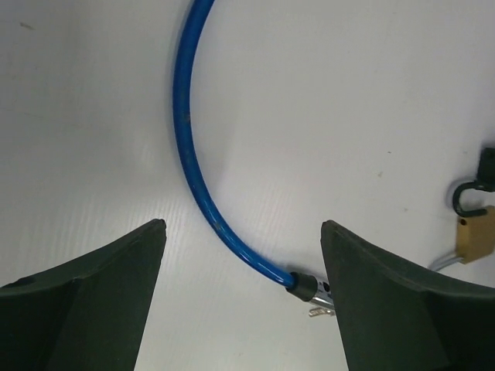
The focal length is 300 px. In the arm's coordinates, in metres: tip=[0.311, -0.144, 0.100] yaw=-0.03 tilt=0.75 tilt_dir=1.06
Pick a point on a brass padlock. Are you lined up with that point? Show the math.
Brass padlock: at (475, 241)
Where the gripper would land, going straight down: (198, 191)
Error right in the picture ≈ 0.341 m
Error up in the picture ≈ -0.092 m
Picture right, in the arm's axes = (cos(yaw), sin(yaw)) = (cos(-0.03), sin(-0.03)) = (1.000, -0.030)
Picture up, in the arm's axes = (-sin(yaw), cos(yaw)) = (0.030, 1.000)
Move = error right · picture right + error up · picture up = 0.341 · (1.000, -0.030) + (-0.092) · (0.030, 1.000) = (0.338, -0.102) m
Goal = tip + move = (0.311, -0.144) + (0.338, -0.102) = (0.649, -0.246) m
Distance to move = √(0.338² + (-0.102)²) = 0.353 m
Lined up (within 0.02 m)? 0.353 ≥ 0.02, so no
